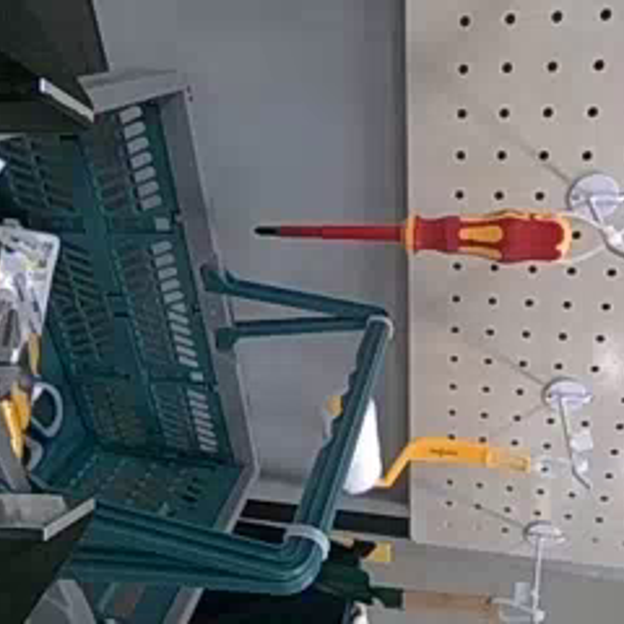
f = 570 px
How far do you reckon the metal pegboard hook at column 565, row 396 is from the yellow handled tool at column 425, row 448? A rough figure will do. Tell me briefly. Best guess: 137 mm.
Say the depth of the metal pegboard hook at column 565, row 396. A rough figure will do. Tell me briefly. Roughly 483 mm.
